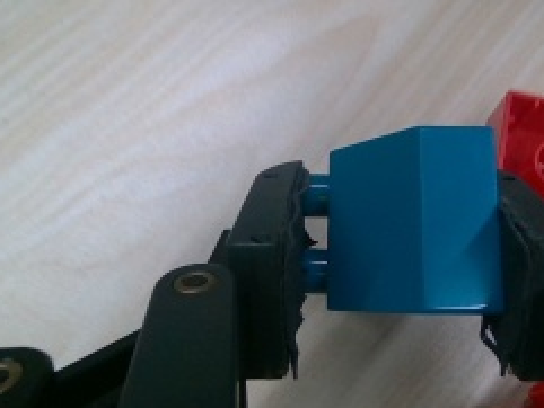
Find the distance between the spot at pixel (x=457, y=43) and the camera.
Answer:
Measured from the camera, the spot at pixel (x=457, y=43) is 14.4 centimetres away.
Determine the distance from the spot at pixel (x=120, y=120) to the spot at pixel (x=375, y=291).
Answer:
A string stretched from the spot at pixel (x=120, y=120) to the spot at pixel (x=375, y=291) would measure 9.9 centimetres.
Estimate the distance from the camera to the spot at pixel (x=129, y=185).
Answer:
The camera sees the spot at pixel (x=129, y=185) at a depth of 14.7 centimetres.
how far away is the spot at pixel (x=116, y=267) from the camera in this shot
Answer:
Along the camera's viewing axis, the spot at pixel (x=116, y=267) is 14.1 centimetres out.
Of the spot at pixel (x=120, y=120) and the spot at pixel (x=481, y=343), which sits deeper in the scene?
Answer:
Depth comparison of the spot at pixel (x=120, y=120) and the spot at pixel (x=481, y=343): the farther is the spot at pixel (x=120, y=120).
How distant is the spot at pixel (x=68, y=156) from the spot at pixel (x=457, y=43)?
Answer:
The real-world distance between the spot at pixel (x=457, y=43) and the spot at pixel (x=68, y=156) is approximately 12.1 centimetres.
